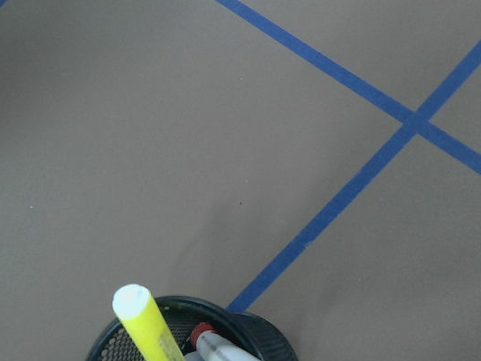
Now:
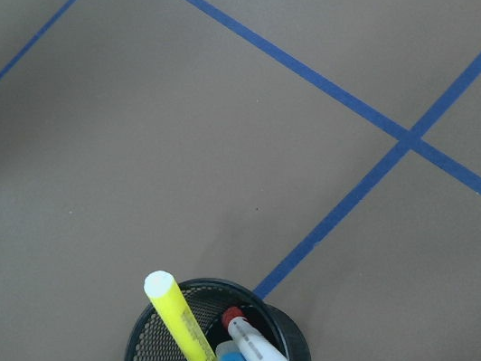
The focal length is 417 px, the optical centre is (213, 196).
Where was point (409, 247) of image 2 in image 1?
[415, 247]
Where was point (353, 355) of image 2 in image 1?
out of view
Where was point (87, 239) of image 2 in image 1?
[50, 237]
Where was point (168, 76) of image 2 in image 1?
[140, 51]
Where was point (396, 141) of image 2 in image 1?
[400, 124]
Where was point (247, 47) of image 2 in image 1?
[229, 17]
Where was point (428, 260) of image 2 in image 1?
[437, 262]
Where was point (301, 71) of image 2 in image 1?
[291, 44]
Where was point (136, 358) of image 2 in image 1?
out of view
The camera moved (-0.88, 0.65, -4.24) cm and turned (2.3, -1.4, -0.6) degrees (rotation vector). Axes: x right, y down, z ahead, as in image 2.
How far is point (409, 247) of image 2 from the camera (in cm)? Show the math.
Match in image 1: (415, 247)
Lens distortion: small
With the camera's turn undone = (415, 247) rotated by (-2.3, 1.4, 0.6) degrees = (428, 267)
Shift in y = 267 - 247 = 20 px
Pixels from centre = 267 - 196 = 71 px
Depth = (focal length * move down - pixels from centre * move ahead) / shift = (417 * 0.65 - 71 * (-4.24)) / 20 = (271.05 - (-301.04)) / 20 = 572.09 / 20 = 28.6 cm
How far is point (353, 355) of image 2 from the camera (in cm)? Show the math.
Match in image 1: out of view, so can't triangulate
Depth: about 27.4 cm
